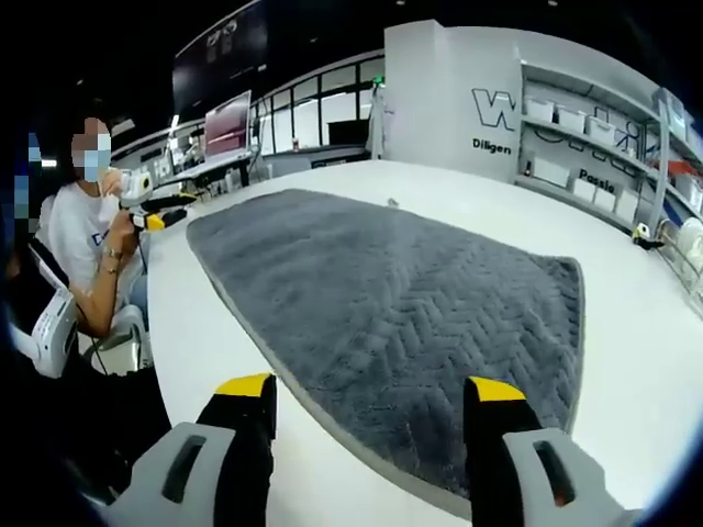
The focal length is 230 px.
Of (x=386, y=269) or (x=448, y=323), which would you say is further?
(x=386, y=269)

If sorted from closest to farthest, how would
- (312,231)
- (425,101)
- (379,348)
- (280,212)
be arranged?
(379,348) < (312,231) < (280,212) < (425,101)

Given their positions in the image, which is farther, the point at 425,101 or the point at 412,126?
the point at 412,126

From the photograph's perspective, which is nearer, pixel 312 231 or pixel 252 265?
pixel 252 265

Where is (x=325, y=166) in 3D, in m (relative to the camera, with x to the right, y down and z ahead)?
(-0.430, -1.201, 2.367)

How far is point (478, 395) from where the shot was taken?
0.276ft

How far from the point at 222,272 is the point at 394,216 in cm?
28.9

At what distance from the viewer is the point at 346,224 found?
0.371 metres

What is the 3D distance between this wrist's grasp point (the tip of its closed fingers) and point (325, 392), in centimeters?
4.7

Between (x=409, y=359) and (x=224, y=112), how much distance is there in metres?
1.012

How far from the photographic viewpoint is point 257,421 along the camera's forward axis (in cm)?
6.5

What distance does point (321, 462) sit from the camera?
0.100m

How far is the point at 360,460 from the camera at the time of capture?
4.02 inches

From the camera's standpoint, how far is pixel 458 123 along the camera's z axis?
209.4 cm

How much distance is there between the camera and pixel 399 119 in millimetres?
2383

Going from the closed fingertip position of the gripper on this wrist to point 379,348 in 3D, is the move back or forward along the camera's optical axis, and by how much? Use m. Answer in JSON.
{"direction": "forward", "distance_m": 0.044}

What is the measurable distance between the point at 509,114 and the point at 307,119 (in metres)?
4.004

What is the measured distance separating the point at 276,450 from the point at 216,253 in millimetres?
306

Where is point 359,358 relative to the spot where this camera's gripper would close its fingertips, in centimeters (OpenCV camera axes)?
(-1.5, 0.7, 3.7)

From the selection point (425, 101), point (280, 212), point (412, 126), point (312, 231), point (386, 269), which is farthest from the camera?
point (412, 126)

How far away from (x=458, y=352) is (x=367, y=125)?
3.864m

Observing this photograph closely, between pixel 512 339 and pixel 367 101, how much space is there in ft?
13.767

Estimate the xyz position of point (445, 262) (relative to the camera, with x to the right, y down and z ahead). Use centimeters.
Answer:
(9.7, -1.3, 26.7)

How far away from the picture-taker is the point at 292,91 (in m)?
3.879

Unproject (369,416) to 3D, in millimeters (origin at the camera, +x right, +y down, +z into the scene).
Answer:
(3, 89, 126)

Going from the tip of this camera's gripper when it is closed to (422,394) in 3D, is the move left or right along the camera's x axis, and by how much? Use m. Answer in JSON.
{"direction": "right", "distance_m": 0.027}

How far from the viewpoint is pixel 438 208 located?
0.468 m
